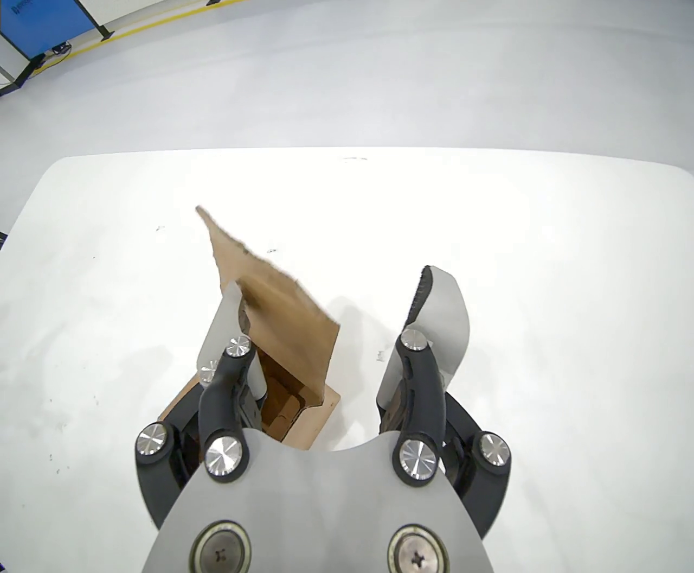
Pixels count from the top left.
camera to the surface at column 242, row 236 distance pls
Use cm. About 31.2 cm.
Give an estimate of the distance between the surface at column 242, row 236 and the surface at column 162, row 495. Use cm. About 28.1 cm.
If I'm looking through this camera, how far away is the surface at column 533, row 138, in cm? About 97.4 cm.
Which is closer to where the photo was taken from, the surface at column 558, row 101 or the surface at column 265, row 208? The surface at column 265, row 208.
